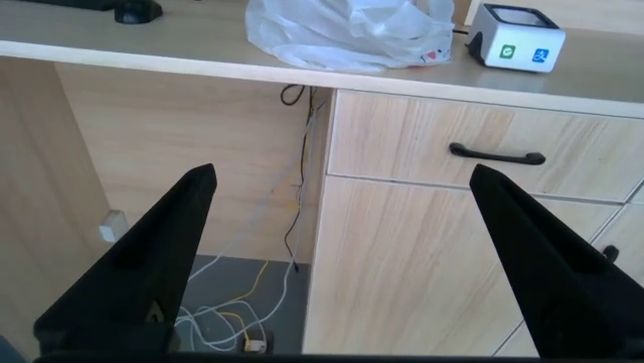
[request] what's the gap in depth from the cabinet fronts near <423, 251> to the spot at <49, 173>
In inches, please. Just the number.
[reply] 11.9
[request] Which of the two, the spot at <304, 210> or the spot at <486, 271>, is further from the camera?
[reply] spot at <304, 210>
[request] What's the straight distance from the spot at <460, 318> over to the cabinet fronts near <423, 251>? In inches, please. Just the number.
[reply] 9.2
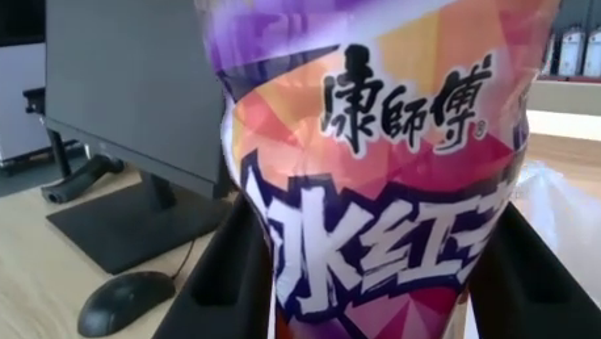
[request] Which of the two, the bottle near <375, 218> or the spot at <597, 175>, is further from the camera?
[reply] spot at <597, 175>
[request] What's the straight distance from the spot at <566, 108> over to the bottle near <375, 218>? In inches, please. Just the number.
[reply] 13.0
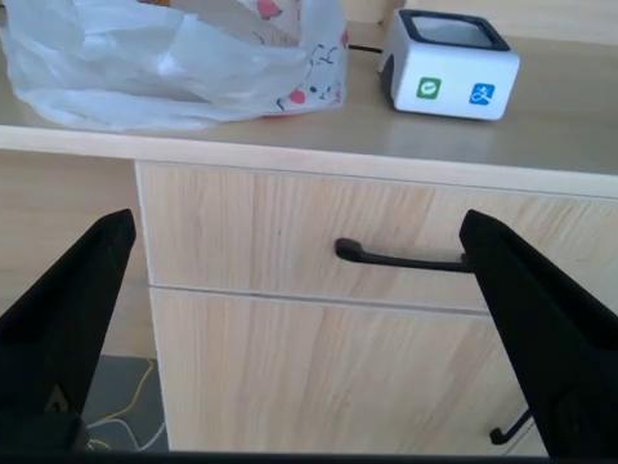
[request] Which of the two, the spot at <278, 178> or the bag near <168, 58>, is further from the camera?
[reply] spot at <278, 178>
[request] What's the straight distance from the spot at <534, 262> over to the bag near <168, 58>? In inches, please. Just the number.
[reply] 8.1
